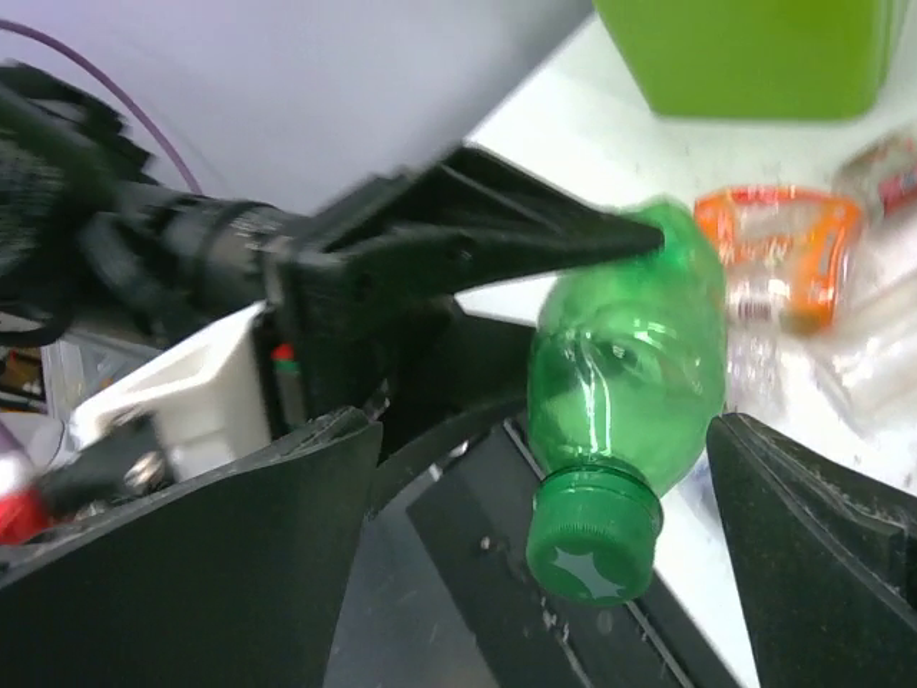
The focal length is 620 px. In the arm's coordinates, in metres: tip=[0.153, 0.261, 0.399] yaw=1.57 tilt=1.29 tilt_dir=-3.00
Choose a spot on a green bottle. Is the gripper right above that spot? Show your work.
Green bottle: pixel (626, 373)
Where the gripper would land: (567, 433)
Offset right in the picture: about 0.015 m
Offset up in the picture: about 0.016 m
Picture right, in the arm's axes = (cos(yaw), sin(yaw)) = (cos(1.57), sin(1.57)) = (0.001, 1.000)
Picture up, in the arm's axes = (-sin(yaw), cos(yaw)) = (-1.000, 0.001)
Move = offset right * picture right + offset up * picture up = 0.015 * (0.001, 1.000) + 0.016 * (-1.000, 0.001) = (-0.016, 0.015) m
Goal = tip + move = (0.153, 0.261) + (-0.016, 0.015) = (0.137, 0.276) m
Length of the move = sqrt((-0.016)^2 + 0.015^2) = 0.022 m
Lined up (within 0.02 m)? 0.022 >= 0.02, so no
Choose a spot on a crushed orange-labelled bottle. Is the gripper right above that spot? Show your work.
Crushed orange-labelled bottle: pixel (783, 230)
Where the gripper would land: (567, 433)
Offset right in the picture: about 0.047 m
Offset up in the picture: about 0.237 m
Picture right, in the arm's axes = (cos(yaw), sin(yaw)) = (cos(1.57), sin(1.57)) = (0.001, 1.000)
Picture up, in the arm's axes = (-sin(yaw), cos(yaw)) = (-1.000, 0.001)
Move = offset right * picture right + offset up * picture up = 0.047 * (0.001, 1.000) + 0.237 * (-1.000, 0.001) = (-0.237, 0.047) m
Goal = tip + move = (0.153, 0.261) + (-0.237, 0.047) = (-0.084, 0.308) m
Length of the move = sqrt((-0.237)^2 + 0.047^2) = 0.242 m
Lined up (within 0.02 m)? 0.242 >= 0.02, so no
